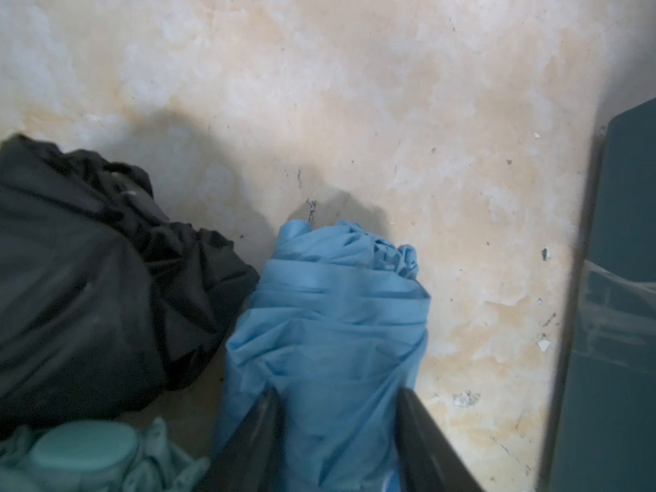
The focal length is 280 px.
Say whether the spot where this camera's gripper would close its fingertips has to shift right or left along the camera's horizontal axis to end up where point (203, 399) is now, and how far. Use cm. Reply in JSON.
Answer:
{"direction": "left", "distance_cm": 5.6}

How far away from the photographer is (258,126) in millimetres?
125

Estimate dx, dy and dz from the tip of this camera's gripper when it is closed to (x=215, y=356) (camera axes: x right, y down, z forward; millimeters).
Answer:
(-52, -7, 23)

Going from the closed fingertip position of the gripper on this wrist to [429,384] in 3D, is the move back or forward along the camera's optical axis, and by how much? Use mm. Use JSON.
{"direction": "forward", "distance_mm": 34}

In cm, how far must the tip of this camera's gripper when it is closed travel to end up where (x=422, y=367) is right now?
5.3

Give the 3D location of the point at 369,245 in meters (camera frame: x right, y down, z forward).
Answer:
(0.016, 0.000, 0.105)

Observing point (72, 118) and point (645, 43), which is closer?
point (72, 118)

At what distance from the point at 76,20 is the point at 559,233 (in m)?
0.243

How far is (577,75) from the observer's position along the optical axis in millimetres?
146

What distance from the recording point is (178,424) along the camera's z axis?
11.7 centimetres

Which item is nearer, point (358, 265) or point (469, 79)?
point (358, 265)

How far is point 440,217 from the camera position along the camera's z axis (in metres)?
0.133

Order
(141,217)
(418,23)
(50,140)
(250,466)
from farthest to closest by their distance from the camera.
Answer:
(418,23) → (50,140) → (141,217) → (250,466)

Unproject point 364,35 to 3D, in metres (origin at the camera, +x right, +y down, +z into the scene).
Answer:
(0.018, -0.095, 0.132)

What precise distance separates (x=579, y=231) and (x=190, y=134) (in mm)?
201

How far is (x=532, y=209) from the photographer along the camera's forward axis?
5.49 inches

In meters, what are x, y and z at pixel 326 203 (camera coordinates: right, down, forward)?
(0.000, -0.018, 0.127)

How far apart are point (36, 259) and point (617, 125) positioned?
23.9 cm

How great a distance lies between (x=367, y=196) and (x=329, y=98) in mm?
47

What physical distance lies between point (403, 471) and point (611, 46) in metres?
0.232

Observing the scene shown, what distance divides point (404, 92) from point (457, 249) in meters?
0.077

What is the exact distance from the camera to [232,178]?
0.404 feet

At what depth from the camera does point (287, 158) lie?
126 millimetres

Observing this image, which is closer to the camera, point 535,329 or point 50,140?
point 50,140

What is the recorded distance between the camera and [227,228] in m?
0.122

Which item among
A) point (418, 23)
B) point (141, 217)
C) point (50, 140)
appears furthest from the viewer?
point (418, 23)

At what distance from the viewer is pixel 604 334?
0.398 feet
